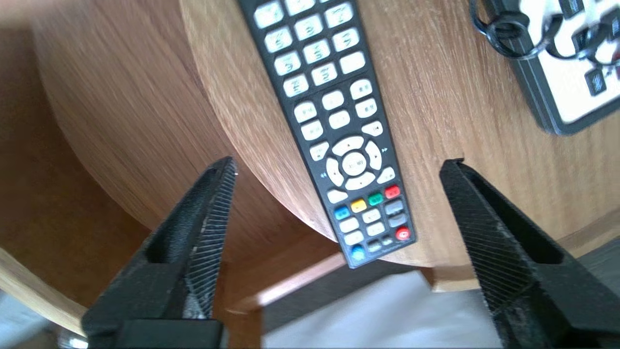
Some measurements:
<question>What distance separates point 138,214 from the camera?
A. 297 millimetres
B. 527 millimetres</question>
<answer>A</answer>
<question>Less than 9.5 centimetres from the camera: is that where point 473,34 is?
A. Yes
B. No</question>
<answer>B</answer>
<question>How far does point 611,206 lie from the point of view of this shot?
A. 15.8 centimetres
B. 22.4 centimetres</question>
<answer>B</answer>
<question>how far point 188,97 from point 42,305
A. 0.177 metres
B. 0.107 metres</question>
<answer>A</answer>
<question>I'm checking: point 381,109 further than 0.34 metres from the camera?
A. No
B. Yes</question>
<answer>A</answer>
